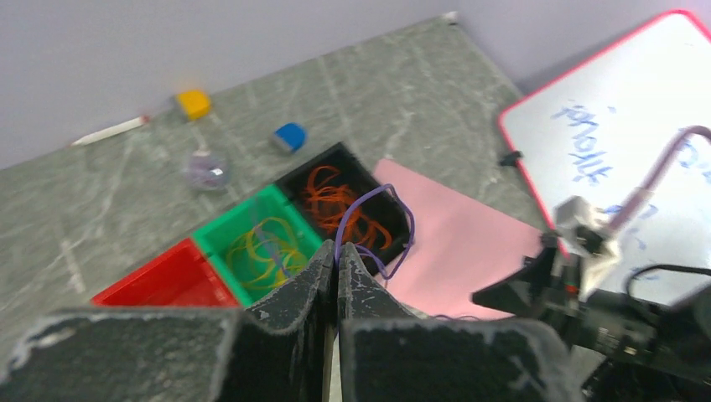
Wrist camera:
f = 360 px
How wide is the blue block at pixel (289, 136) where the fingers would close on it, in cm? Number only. 5.0
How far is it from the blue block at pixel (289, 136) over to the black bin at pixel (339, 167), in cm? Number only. 10.6
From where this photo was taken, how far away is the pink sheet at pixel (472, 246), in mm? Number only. 584
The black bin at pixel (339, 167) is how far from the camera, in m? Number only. 0.549
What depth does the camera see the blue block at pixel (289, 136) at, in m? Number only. 0.588
